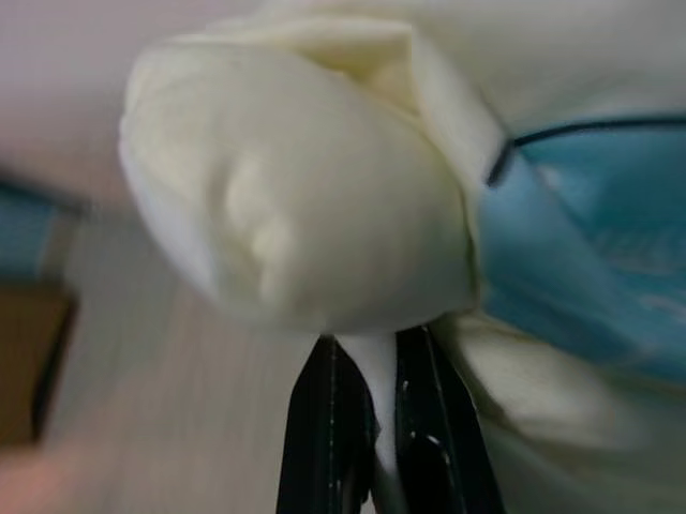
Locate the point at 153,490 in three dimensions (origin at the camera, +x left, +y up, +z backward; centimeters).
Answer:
(34.8, -42.8, -78.9)

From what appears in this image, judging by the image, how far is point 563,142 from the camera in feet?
0.240

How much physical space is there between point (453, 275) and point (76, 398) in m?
1.056

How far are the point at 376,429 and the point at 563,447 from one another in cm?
3.9

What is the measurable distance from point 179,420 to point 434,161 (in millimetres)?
854

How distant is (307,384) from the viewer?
0.077 metres

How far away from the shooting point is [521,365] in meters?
0.086

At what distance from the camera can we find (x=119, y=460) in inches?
32.32

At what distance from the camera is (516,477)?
0.088 m

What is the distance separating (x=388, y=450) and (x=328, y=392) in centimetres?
1.4

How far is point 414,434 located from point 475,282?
28 millimetres

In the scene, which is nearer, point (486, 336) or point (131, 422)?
point (486, 336)

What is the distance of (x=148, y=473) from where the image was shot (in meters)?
0.796

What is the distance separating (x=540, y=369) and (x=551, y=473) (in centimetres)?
2.2

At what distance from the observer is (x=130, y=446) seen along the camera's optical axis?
82.0 centimetres

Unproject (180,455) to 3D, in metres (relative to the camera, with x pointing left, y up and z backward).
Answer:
(0.298, -0.361, -0.784)

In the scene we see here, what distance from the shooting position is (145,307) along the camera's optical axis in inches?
33.13

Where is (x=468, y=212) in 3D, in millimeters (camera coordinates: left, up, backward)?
(-20, 7, -70)

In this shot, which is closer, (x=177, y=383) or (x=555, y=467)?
(x=555, y=467)

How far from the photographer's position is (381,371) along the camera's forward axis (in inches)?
2.99

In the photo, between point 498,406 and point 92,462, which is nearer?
point 498,406
